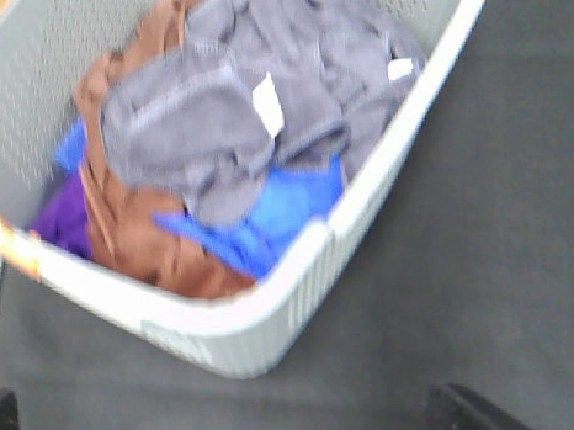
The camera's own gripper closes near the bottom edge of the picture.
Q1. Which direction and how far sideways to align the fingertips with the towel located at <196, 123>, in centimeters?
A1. Estimate: 1.1 cm to the left.

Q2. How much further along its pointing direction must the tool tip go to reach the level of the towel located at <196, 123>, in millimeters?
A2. I'd say 309 mm.

